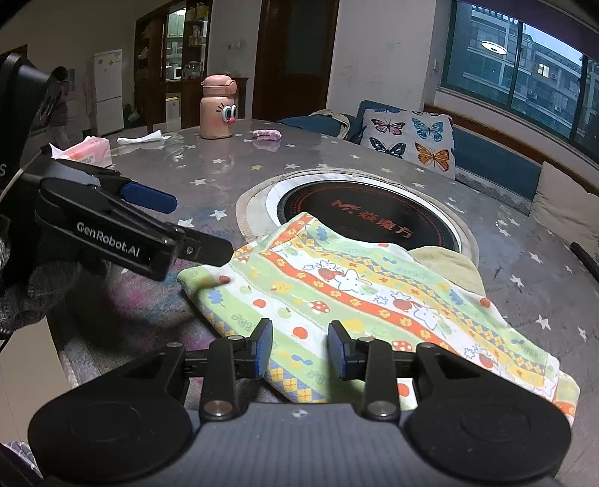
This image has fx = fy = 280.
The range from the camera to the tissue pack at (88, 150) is 363 mm.
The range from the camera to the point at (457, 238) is 332 mm.
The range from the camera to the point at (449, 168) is 1435 mm.
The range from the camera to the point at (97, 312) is 177 mm.
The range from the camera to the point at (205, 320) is 189 mm.
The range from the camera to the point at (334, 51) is 1780 mm.
